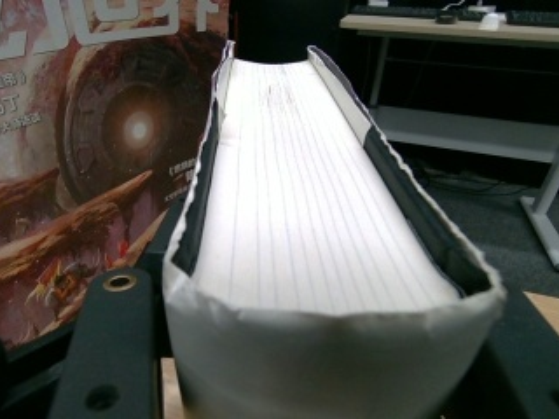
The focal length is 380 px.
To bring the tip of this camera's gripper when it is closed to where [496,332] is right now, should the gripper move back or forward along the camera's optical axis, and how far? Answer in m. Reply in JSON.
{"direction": "back", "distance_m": 0.049}

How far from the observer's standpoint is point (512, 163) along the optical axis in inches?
74.18

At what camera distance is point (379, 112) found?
5.495ft

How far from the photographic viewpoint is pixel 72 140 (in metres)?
0.176

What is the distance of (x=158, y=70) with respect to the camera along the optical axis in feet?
0.671

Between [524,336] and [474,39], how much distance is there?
1273mm

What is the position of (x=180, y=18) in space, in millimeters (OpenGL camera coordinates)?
(-53, 103, -200)

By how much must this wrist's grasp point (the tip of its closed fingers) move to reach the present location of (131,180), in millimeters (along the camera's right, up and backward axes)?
(-86, 23, -102)

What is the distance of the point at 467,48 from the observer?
59.13 inches

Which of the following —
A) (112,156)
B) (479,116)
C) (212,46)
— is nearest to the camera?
(112,156)

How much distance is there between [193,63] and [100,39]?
57mm

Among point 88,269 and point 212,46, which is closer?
point 88,269

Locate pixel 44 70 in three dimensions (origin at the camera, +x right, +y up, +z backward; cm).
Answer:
(-10.2, 6.1, -15.6)

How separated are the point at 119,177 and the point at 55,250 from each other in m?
0.052

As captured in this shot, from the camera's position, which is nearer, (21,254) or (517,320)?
(517,320)

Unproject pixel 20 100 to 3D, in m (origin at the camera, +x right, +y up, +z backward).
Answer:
(-0.109, 0.046, -0.151)

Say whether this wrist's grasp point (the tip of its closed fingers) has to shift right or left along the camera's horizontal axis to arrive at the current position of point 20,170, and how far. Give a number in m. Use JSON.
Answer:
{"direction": "left", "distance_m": 0.114}

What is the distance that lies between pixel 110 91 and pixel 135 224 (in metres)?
0.080

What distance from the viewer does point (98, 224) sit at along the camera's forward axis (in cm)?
20.1

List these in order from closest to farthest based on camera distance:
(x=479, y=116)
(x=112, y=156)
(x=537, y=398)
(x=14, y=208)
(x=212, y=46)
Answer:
1. (x=537, y=398)
2. (x=14, y=208)
3. (x=112, y=156)
4. (x=212, y=46)
5. (x=479, y=116)

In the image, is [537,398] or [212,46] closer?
[537,398]

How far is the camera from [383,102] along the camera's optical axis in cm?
168.9

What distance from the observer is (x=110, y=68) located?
18.3 cm

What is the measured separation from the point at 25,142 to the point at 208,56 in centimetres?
11.4

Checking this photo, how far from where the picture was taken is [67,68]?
16.5 cm

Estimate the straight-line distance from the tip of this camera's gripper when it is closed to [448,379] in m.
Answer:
0.062

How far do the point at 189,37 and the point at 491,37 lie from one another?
116.4 centimetres
